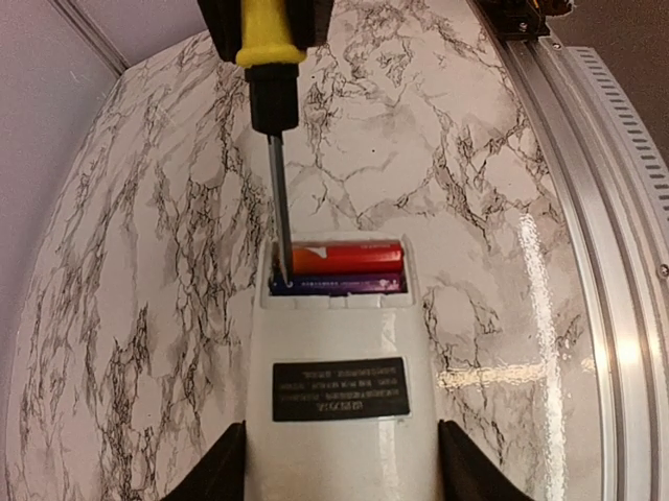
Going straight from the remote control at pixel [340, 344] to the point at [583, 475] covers 20.6 centimetres.
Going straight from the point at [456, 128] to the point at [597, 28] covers 28.3 centimetres.
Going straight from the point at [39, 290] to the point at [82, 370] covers 20.2 centimetres.
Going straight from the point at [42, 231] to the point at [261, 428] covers 63.2 centimetres.
